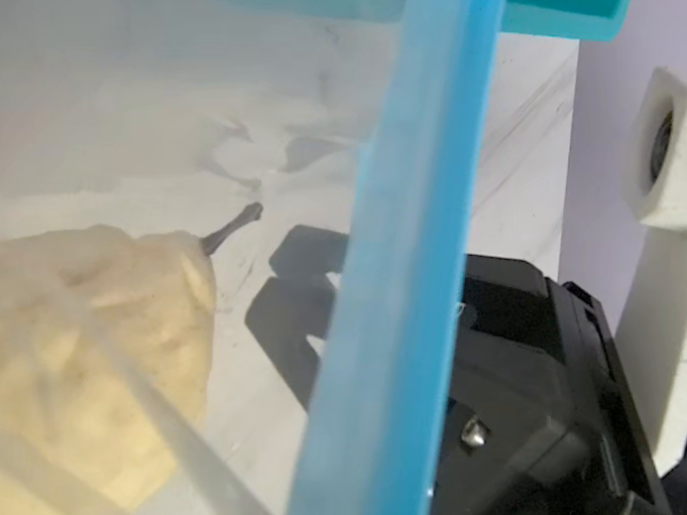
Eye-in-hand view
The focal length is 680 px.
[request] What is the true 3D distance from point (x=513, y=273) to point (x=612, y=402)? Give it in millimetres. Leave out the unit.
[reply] 47
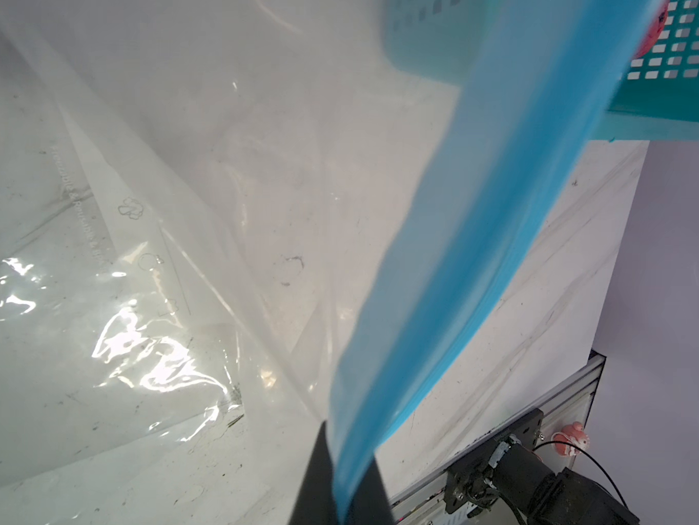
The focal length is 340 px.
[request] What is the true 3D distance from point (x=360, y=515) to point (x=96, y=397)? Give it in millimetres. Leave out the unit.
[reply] 182
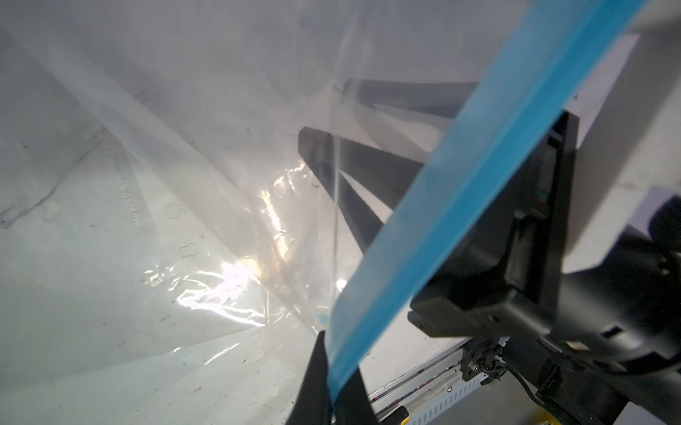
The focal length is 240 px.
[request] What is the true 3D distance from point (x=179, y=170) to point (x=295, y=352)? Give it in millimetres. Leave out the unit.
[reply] 175
